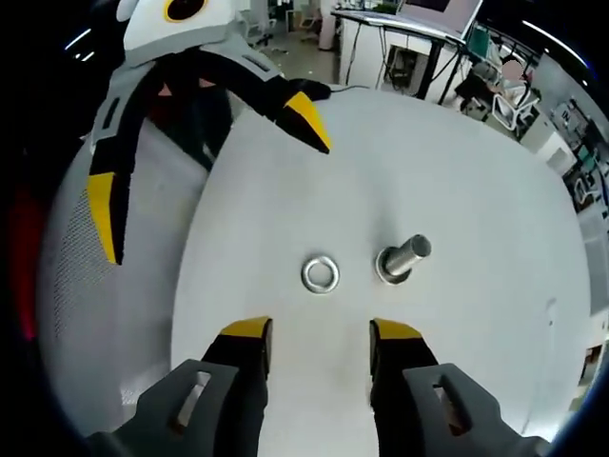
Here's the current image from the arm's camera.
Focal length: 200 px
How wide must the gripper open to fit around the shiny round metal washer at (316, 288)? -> About 3.5 cm.
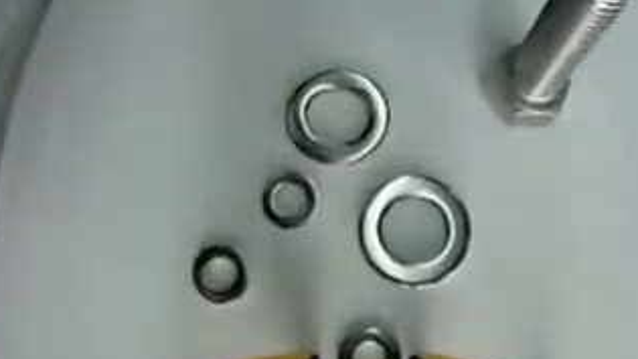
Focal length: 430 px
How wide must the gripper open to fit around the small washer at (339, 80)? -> About 3.6 cm.
